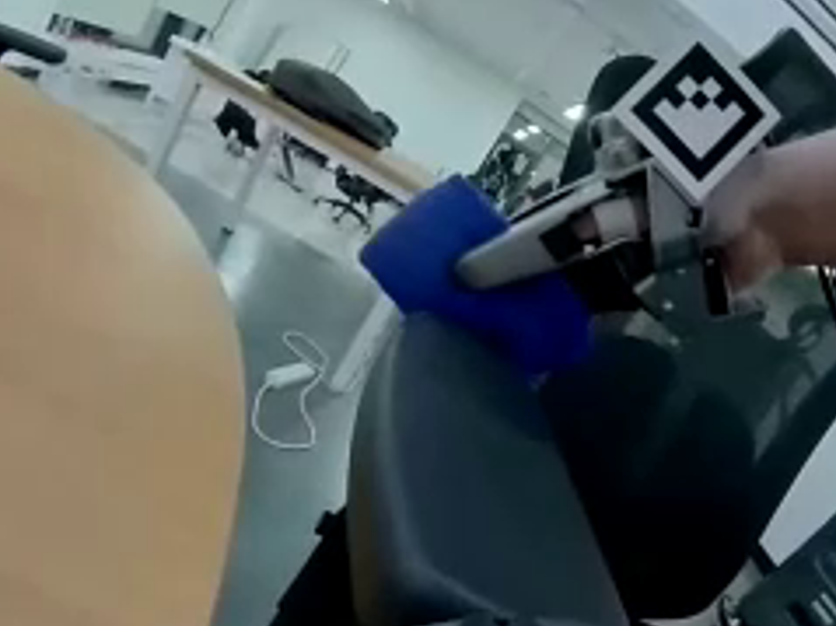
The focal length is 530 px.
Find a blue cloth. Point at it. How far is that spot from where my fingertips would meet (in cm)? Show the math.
Where the fingertips would meet: at (534, 613), depth ≈ 11.0 cm
Blue cloth: at (540, 326), depth ≈ 32.5 cm
Forward = object depth - fingertip depth = 32.5 - 11.0 = 21.5 cm
Right of the fingertips ≈ 1.8 cm
Down from the fingertips ≈ -8.0 cm
Straight-line distance = √(forward² + right² + down²) = √(21.5² + 1.8² + (-8.0)²) = 23.0 cm
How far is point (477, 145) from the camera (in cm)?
526.7
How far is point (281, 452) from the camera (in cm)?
141.3
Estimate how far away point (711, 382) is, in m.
0.589
